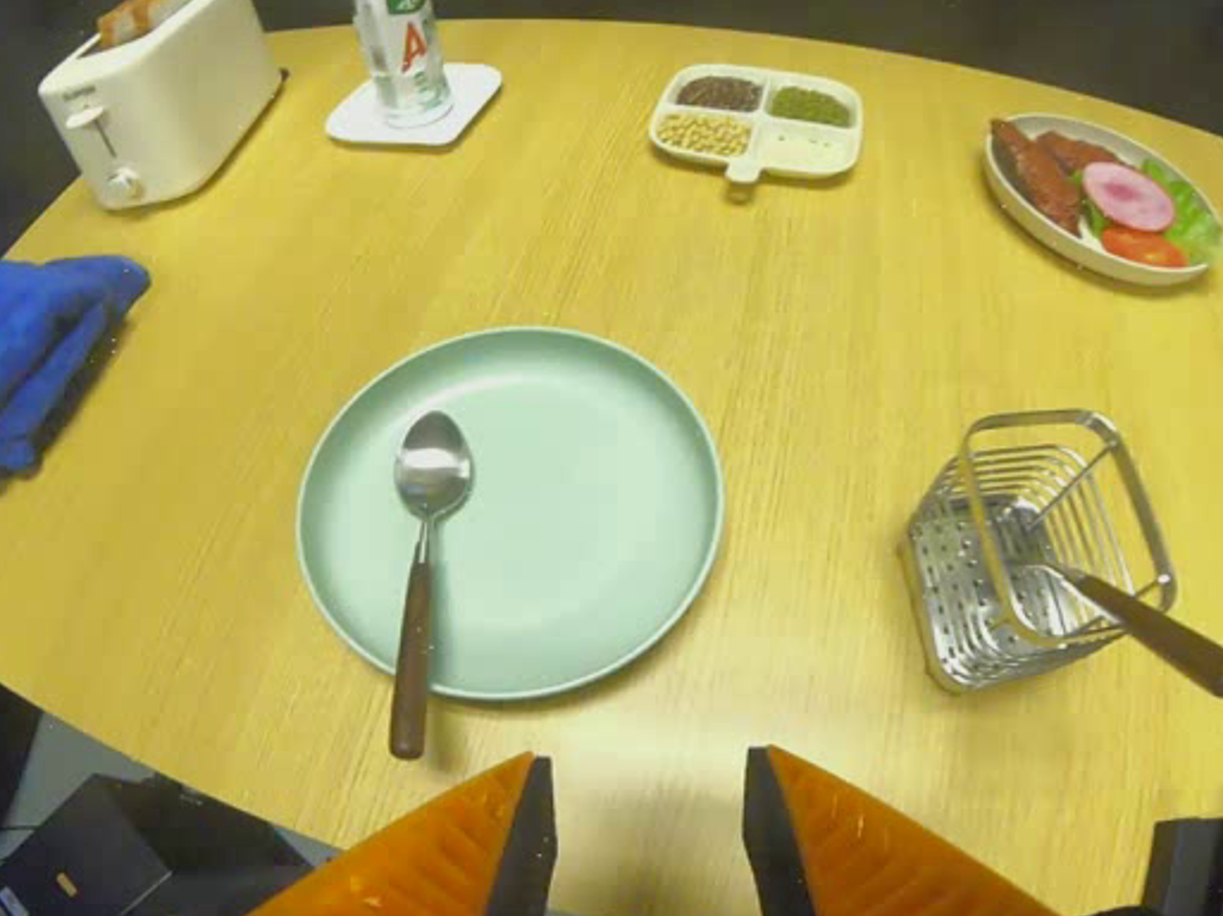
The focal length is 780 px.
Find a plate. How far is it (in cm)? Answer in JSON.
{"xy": [580, 537], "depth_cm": 36.5}
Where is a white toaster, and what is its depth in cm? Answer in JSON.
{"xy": [156, 101], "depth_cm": 46.0}
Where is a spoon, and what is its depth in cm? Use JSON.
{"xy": [432, 459], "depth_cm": 37.6}
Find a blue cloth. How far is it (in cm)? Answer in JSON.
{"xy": [29, 316], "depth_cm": 38.0}
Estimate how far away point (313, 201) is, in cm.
53.5
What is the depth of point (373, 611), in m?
0.338
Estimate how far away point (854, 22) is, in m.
0.636
